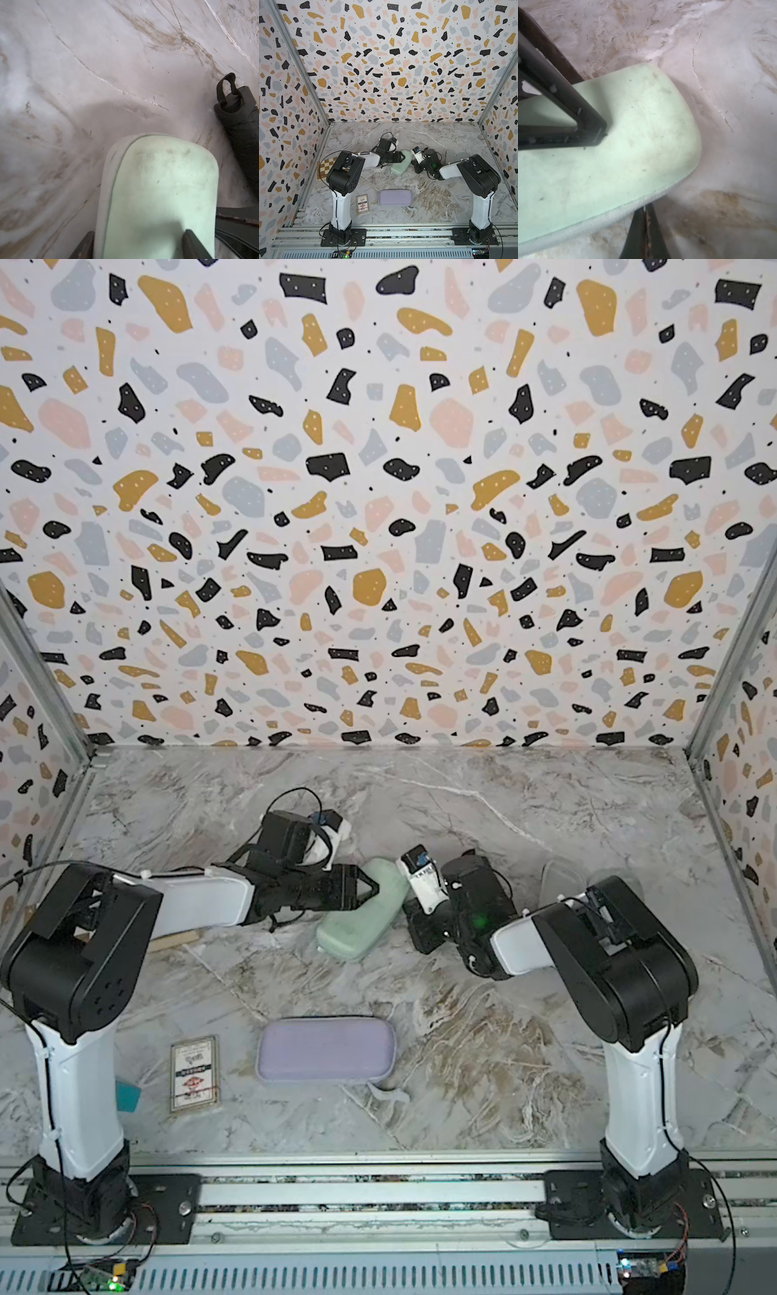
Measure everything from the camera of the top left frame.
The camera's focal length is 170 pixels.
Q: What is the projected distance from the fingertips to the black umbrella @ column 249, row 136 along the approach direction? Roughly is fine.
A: 10 cm
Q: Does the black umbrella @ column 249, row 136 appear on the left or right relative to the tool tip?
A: Right
